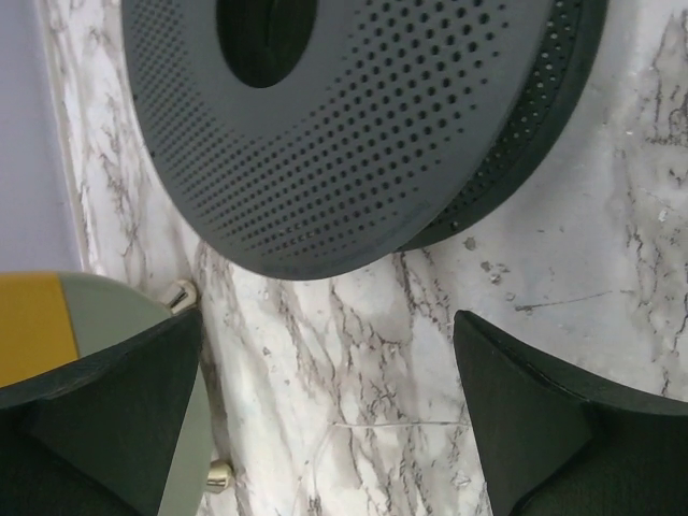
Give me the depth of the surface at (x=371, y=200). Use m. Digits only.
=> 0.133
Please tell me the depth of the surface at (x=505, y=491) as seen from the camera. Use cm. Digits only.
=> 10.1
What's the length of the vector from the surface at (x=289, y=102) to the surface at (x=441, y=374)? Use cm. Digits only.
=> 14.3
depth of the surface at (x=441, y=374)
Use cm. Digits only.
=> 20.8
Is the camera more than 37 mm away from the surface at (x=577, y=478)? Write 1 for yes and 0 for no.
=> 1
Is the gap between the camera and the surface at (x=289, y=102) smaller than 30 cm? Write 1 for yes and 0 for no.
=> 1
